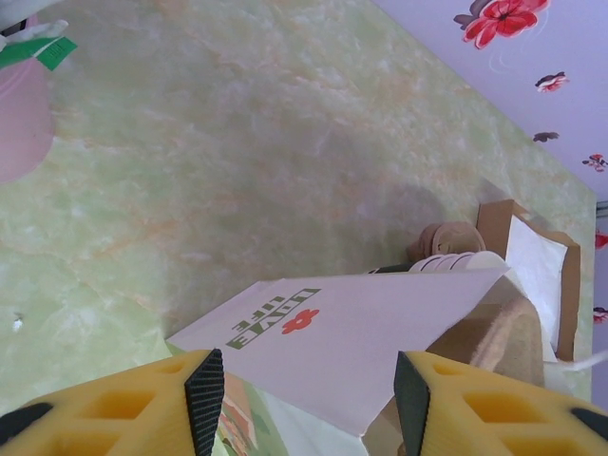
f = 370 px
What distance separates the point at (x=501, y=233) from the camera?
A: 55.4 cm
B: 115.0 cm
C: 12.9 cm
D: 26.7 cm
A
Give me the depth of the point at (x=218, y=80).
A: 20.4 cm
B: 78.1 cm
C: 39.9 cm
C
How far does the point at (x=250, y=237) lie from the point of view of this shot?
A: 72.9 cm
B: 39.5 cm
B
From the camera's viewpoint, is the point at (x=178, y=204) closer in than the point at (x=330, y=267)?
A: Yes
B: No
A
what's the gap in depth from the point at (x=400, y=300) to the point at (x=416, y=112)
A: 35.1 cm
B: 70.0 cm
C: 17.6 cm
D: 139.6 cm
A
